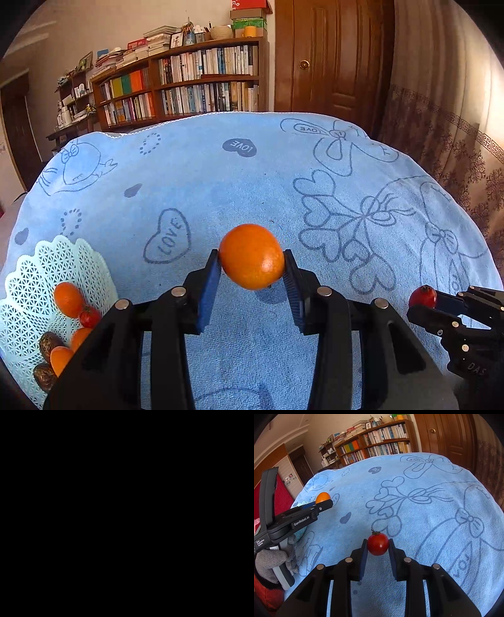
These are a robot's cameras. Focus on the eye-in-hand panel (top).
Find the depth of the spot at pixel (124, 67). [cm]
101.2 centimeters
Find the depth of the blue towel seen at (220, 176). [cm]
29.3 centimeters
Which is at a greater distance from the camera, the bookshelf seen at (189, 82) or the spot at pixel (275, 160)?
the bookshelf seen at (189, 82)
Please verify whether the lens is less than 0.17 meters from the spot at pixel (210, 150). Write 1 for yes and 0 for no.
0
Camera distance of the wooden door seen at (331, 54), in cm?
93.2 centimeters
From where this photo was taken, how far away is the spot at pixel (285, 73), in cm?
111.5 centimeters
